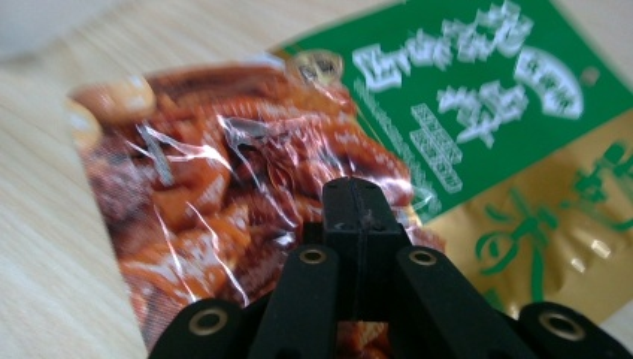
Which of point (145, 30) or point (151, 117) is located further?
point (145, 30)

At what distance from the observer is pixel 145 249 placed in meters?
0.109

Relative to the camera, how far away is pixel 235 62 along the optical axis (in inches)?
5.78

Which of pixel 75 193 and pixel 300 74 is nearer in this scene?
pixel 75 193

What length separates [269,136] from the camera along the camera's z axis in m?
0.127

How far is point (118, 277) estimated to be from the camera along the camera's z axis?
0.348 feet

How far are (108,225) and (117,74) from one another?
6.7 centimetres

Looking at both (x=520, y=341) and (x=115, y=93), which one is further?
(x=115, y=93)

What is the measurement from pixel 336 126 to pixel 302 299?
0.288 ft

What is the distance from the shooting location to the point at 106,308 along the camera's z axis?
10.2 cm

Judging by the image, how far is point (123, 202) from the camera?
11.5cm

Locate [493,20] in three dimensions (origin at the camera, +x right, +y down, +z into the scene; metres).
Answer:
(0.097, -0.087, 0.176)

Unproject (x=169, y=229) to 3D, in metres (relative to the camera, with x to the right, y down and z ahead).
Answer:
(-0.051, 0.017, 0.112)

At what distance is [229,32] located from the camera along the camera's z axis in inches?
6.01

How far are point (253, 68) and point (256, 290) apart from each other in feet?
0.310

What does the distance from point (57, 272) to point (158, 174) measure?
0.145 feet

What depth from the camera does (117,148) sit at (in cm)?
12.2
